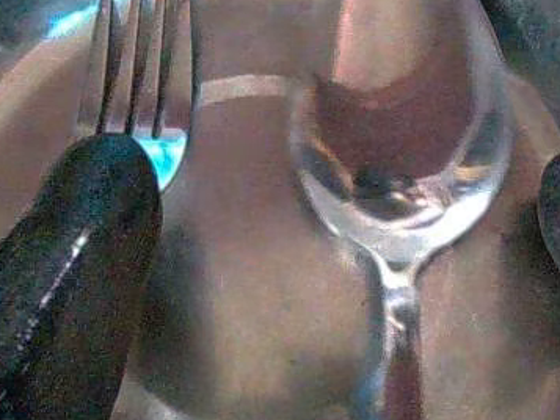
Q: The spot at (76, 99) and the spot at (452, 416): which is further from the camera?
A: The farther one is the spot at (76, 99).
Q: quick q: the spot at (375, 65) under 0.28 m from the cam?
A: yep
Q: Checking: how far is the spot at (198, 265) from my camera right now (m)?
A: Estimated at 0.115 m.
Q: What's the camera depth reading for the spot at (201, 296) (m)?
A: 0.113 m or so.
